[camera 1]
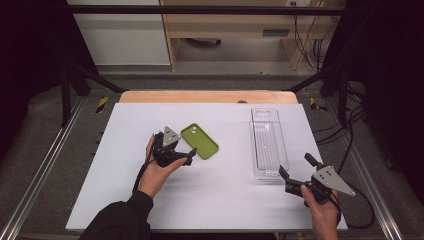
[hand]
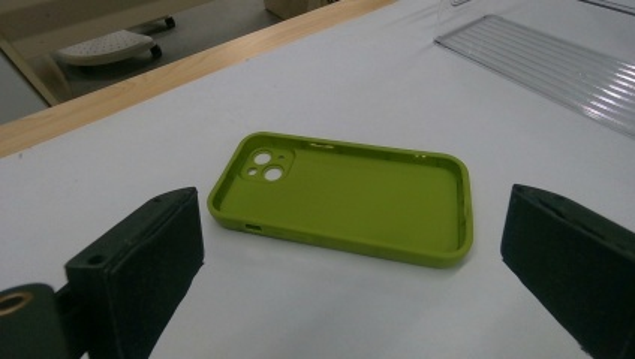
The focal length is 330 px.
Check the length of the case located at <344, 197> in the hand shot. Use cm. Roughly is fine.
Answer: approximately 16 cm
